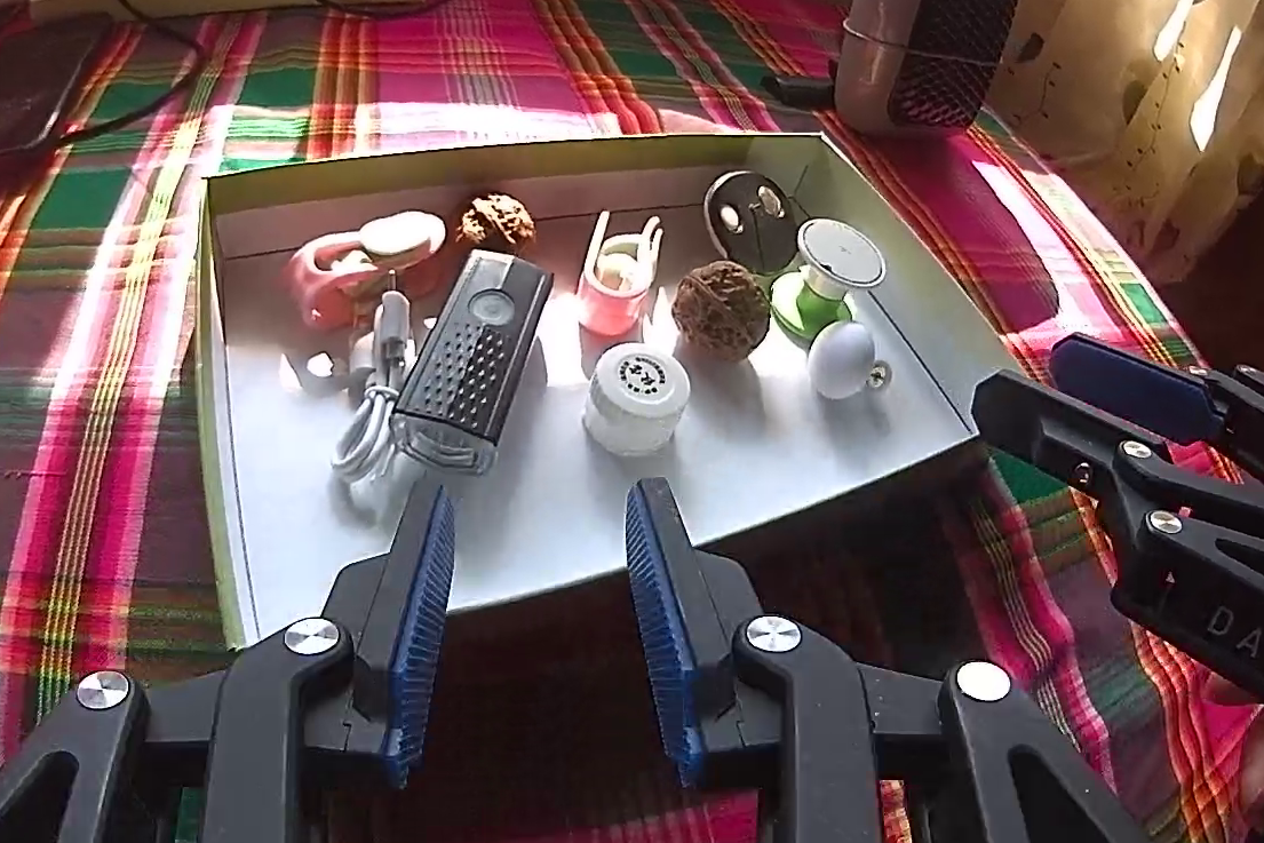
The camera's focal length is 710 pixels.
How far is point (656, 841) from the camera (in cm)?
12.5
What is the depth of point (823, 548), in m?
0.182
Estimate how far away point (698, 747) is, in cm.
6.6
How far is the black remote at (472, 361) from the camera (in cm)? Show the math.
Real size ≈ 2.6 cm
Edges: (424, 345), (518, 377)
Size in the image = sqrt((518 - 424)^2 + (377 - 345)^2) = 99 px
Depth = focal length * real size / size in the image = 710 * 2.6 / 99 = 18.6 cm
